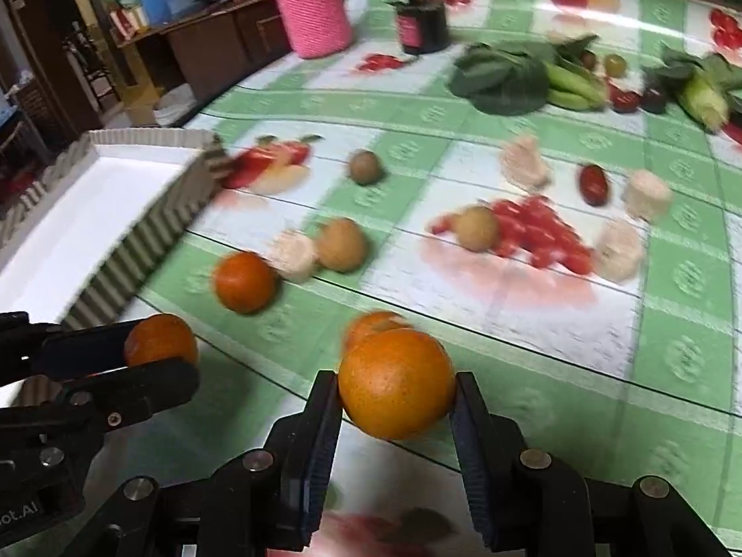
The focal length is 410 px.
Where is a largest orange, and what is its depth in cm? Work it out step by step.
Pixel: (398, 376)
Endpoints: (342, 401), (451, 365)
Span in pixels = √((451 − 342)² + (401 − 365)²) = 115 px
Real span ≈ 3.1 cm
Depth = focal length × real span ÷ span in pixels = 410 × 3.1 ÷ 115 = 11.1 cm
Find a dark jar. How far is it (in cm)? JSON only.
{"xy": [420, 14], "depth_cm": 35.9}
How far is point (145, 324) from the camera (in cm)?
13.2
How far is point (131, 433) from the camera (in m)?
0.17
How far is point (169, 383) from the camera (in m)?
0.12
